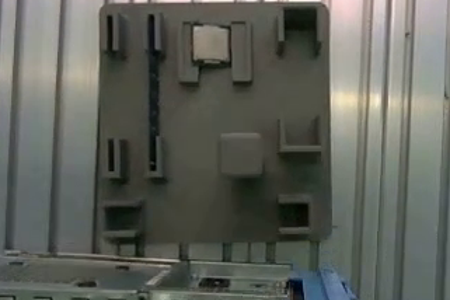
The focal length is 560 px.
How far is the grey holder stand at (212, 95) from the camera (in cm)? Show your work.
Real size ≈ 21.5 cm
Edges: (211, 5), (214, 242)
Size in the image = √((214 - 211)² + (242 - 5)²) = 237 px
Depth = focal length × real size / size in the image = 560 × 21.5 / 237 = 50.8 cm
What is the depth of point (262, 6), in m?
0.506
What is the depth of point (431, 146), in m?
0.519
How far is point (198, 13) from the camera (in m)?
0.502
